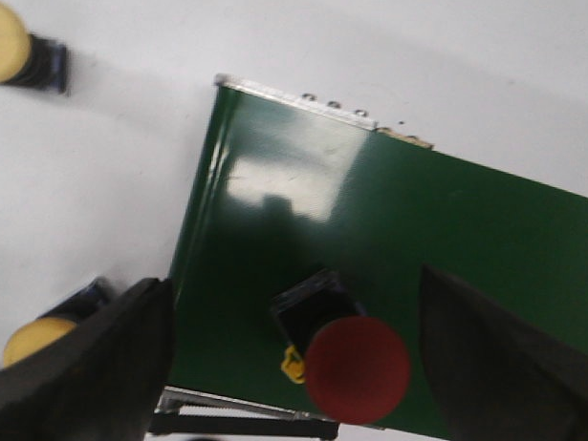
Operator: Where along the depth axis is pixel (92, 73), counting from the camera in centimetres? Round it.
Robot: It's about 27 centimetres away.
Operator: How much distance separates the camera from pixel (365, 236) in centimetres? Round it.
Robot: The camera is 24 centimetres from pixel (365, 236).
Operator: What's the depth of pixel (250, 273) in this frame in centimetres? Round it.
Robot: Roughly 23 centimetres from the viewpoint.
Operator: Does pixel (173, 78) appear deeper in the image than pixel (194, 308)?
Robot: yes
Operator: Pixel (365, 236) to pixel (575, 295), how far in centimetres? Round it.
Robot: About 13 centimetres apart.
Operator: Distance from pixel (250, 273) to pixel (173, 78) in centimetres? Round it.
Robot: It's about 13 centimetres.
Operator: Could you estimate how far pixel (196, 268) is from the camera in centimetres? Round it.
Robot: It's about 23 centimetres away.
